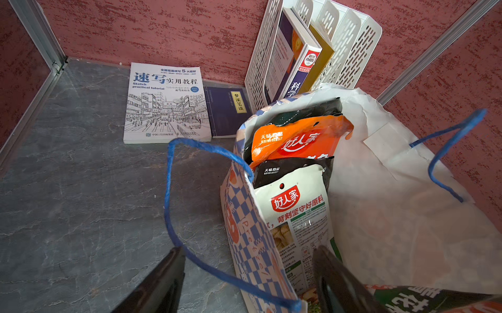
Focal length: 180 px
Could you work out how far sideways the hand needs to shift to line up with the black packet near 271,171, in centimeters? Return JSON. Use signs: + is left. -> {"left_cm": -3.0}
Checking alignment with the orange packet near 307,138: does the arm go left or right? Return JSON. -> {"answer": "right"}
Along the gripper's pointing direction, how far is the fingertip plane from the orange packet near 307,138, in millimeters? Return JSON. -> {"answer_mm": 175}
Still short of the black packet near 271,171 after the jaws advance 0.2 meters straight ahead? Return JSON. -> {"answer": false}
